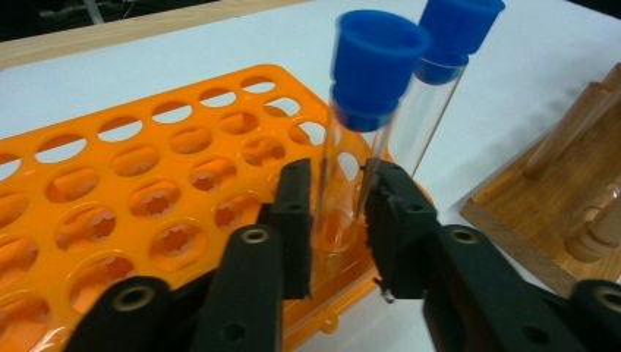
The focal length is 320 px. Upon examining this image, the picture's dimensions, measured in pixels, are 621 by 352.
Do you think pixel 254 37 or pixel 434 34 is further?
pixel 254 37

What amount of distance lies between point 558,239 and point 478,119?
4.43 inches

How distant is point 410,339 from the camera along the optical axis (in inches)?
5.23

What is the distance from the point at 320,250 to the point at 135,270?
55 millimetres

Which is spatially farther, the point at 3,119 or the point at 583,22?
the point at 583,22

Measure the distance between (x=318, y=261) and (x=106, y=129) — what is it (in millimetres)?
114

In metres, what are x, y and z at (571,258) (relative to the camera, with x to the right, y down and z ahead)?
(0.120, 0.038, 0.145)

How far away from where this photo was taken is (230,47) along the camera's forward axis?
0.283 meters

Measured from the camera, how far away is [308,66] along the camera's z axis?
270 mm

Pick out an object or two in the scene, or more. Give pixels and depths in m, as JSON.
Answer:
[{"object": "blue cap", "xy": [359, 123], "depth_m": 0.055}]

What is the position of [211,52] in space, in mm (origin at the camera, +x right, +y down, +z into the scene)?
(-86, -108, 276)

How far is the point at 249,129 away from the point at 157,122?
0.132ft

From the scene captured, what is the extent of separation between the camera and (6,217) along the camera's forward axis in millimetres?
111

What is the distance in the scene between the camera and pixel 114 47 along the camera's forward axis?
0.272 m

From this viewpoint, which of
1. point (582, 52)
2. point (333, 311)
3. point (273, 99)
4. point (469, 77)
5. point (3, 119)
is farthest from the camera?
point (582, 52)

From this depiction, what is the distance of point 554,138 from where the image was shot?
16.0 centimetres

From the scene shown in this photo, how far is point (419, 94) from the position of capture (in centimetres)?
7.0

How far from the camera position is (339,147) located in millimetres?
61
